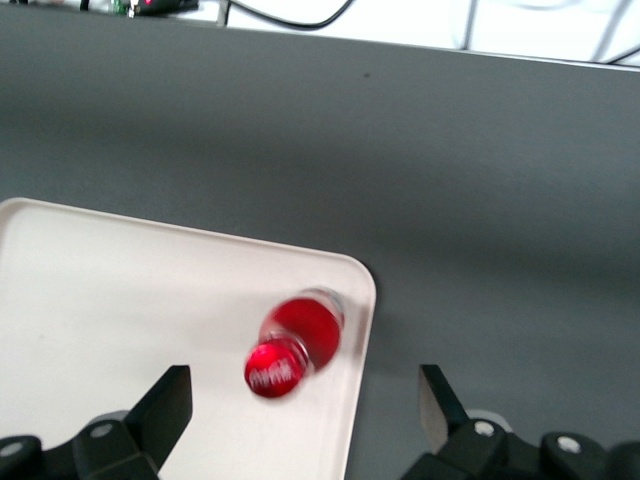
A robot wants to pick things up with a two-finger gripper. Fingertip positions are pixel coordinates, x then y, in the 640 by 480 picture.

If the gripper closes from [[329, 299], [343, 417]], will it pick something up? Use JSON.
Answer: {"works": false, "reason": "misses"}

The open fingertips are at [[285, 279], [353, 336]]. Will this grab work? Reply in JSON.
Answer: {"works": false, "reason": "misses"}

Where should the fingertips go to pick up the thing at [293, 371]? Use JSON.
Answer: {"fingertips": [[258, 316], [331, 369]]}

